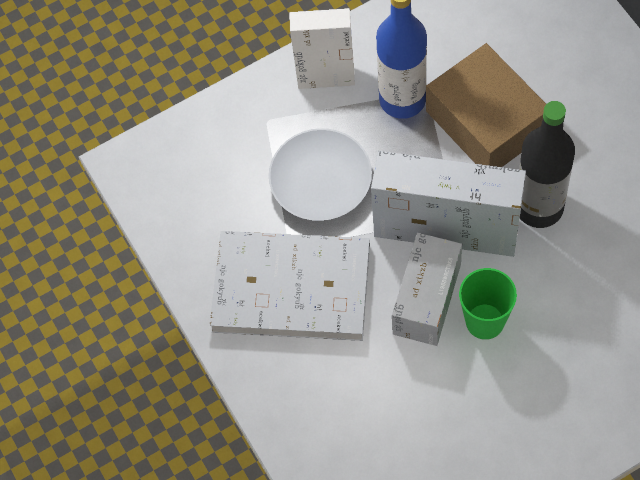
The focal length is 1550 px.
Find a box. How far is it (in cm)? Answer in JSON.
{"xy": [322, 48], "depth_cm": 240.1}
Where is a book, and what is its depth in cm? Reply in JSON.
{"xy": [290, 285], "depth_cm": 233.6}
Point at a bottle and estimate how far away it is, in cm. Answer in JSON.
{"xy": [546, 169], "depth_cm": 221.1}
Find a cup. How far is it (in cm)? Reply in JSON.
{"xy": [487, 301], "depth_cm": 232.3}
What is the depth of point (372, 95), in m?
2.498
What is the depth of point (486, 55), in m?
2.421
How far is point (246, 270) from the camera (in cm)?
235.1
